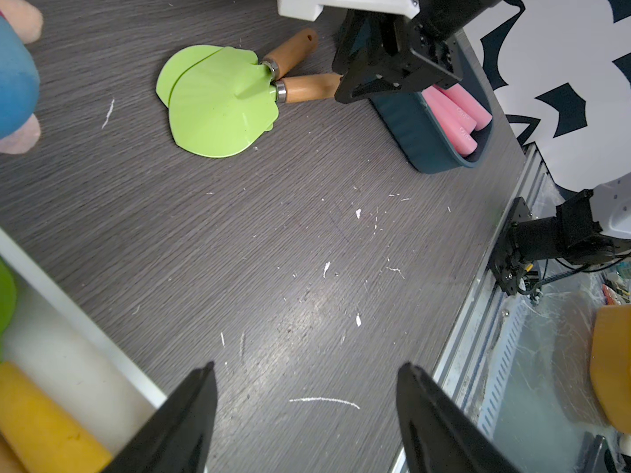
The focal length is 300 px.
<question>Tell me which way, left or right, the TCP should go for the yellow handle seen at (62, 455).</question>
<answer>left</answer>
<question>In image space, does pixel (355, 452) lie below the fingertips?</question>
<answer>yes</answer>
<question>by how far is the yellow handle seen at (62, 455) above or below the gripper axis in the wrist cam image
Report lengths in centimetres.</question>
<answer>down 6.2 cm</answer>
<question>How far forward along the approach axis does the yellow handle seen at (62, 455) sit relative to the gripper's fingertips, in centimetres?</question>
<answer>about 1.2 cm</answer>
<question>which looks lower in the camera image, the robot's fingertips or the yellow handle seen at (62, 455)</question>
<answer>the yellow handle seen at (62, 455)</answer>
